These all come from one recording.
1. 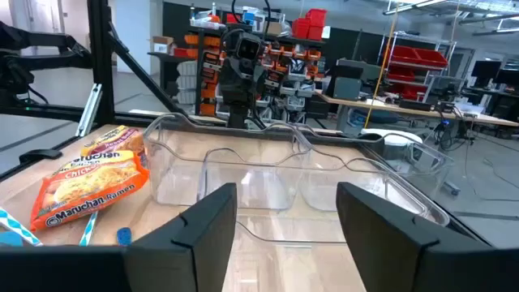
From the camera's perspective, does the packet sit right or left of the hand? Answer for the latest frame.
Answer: left
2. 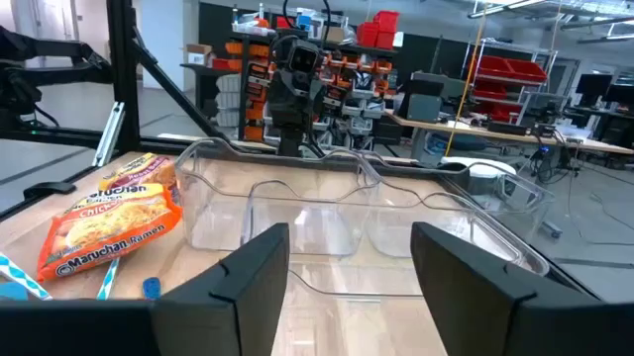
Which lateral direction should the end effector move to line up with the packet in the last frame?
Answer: left
